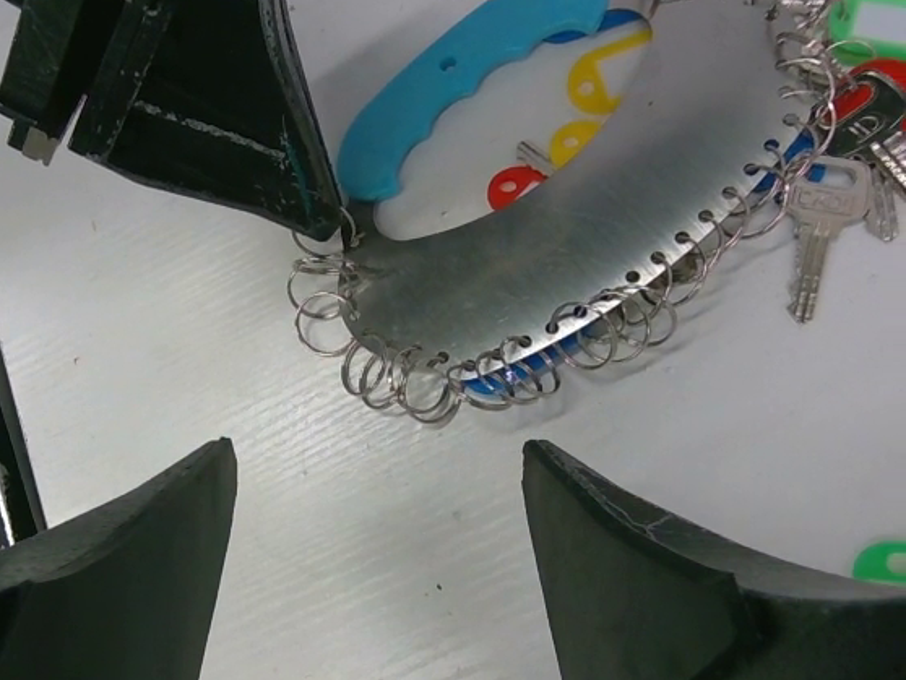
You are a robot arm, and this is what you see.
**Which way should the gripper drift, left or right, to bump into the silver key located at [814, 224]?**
Right.

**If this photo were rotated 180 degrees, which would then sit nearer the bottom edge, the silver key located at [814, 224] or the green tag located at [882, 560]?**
The silver key.

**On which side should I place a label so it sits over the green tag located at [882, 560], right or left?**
Right.

